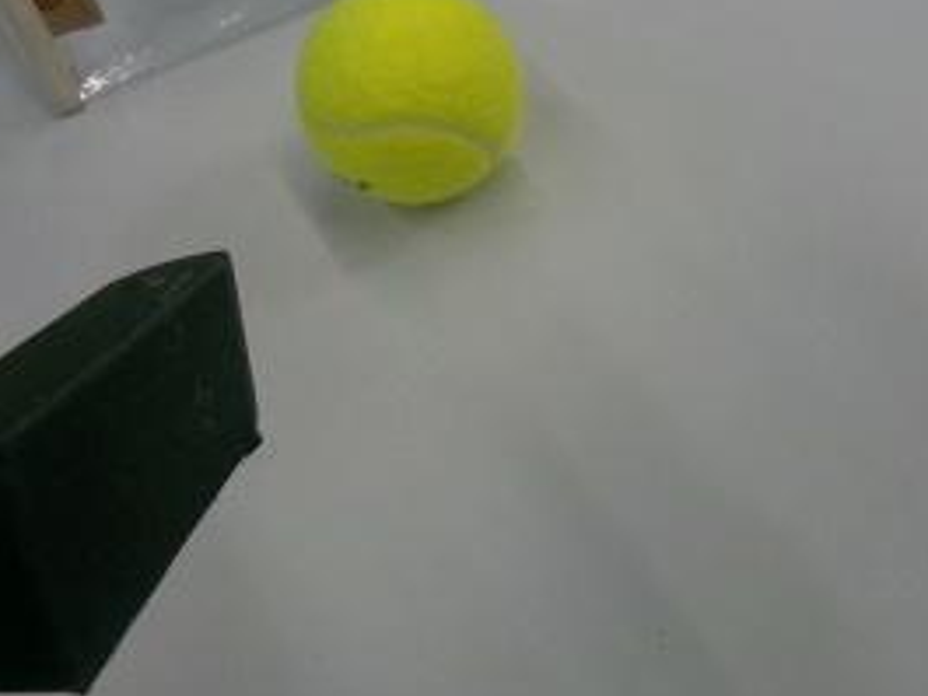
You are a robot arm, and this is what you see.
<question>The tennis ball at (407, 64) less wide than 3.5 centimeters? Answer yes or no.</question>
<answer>no</answer>
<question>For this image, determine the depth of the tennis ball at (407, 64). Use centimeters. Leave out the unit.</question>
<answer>20.0</answer>
